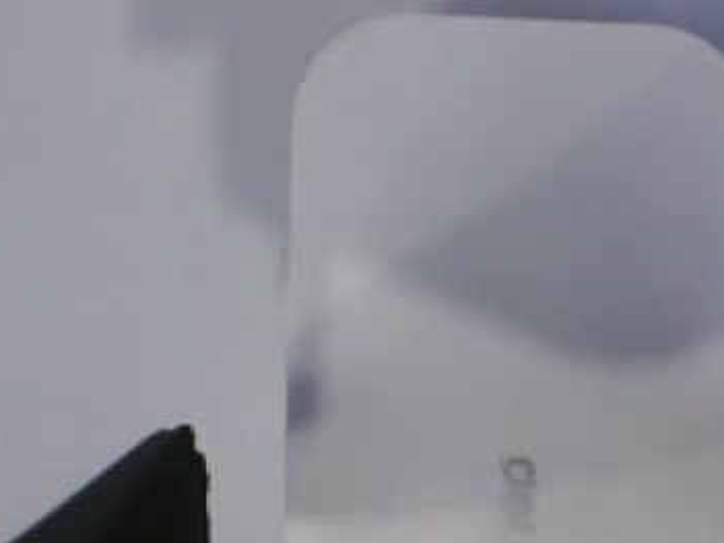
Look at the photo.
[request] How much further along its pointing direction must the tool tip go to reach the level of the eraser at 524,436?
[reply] About 1.6 centimetres.
